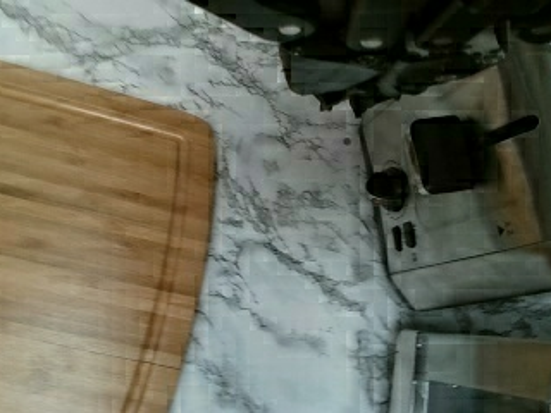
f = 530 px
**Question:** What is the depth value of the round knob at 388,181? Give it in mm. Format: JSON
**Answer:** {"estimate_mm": 341}

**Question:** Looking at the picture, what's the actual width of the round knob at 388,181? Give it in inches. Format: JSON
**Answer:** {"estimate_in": 1}

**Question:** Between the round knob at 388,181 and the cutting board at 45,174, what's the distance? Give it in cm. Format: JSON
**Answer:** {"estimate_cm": 22}

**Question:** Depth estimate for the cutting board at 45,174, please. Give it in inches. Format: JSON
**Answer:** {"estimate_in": 13}

